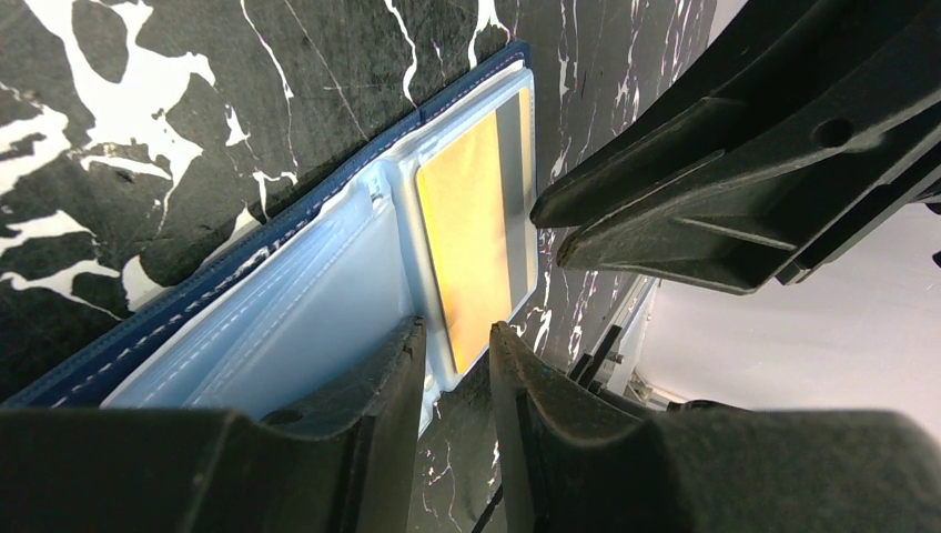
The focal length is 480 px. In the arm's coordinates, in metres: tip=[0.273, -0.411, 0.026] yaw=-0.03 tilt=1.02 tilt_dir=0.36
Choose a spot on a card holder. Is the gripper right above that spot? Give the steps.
Card holder: pixel (312, 311)
Going straight down, the gripper lands at: (449, 326)
Error right in the picture ~ -0.045 m
Error up in the picture ~ 0.031 m
Picture right, in the arm's axes = (cos(yaw), sin(yaw)) = (cos(-0.03), sin(-0.03)) = (1.000, -0.030)
Picture up, in the arm's axes = (-sin(yaw), cos(yaw)) = (0.030, 1.000)
Move = error right * picture right + error up * picture up = -0.045 * (1.000, -0.030) + 0.031 * (0.030, 1.000) = (-0.044, 0.032) m
New position = tip + move = (0.273, -0.411) + (-0.044, 0.032) = (0.229, -0.379) m
Distance to move = sqrt((-0.044)**2 + 0.032**2) = 0.054 m
Lined up (within 0.02 m)? 0.054 >= 0.02, so no
